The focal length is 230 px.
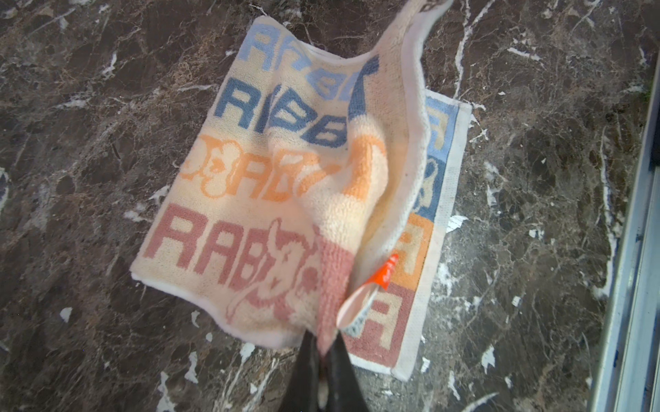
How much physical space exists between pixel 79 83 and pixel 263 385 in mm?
317

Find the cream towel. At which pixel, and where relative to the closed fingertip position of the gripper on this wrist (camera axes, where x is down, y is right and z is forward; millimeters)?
(250, 179), offset (-72, -60, 107)

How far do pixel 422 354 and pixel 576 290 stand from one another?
159mm

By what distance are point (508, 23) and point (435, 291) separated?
311 millimetres

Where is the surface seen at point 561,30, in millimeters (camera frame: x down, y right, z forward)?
(-198, 292, 280)

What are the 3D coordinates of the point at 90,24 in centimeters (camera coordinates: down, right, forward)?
(-17.9, -24.3, 24.3)

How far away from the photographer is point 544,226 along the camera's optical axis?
0.743ft

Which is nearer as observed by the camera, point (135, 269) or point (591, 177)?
point (135, 269)

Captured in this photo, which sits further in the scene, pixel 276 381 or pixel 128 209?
pixel 128 209

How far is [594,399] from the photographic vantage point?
196 millimetres

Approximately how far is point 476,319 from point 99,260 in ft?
1.079

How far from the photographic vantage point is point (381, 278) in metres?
0.089

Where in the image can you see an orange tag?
(387,267)

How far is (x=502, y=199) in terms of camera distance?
0.753 ft

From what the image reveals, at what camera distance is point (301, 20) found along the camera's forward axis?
25.9 cm

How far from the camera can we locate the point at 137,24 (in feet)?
0.808

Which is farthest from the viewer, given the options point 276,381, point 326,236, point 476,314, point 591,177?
point 591,177

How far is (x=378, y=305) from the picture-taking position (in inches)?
7.85

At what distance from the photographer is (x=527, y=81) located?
0.261 m
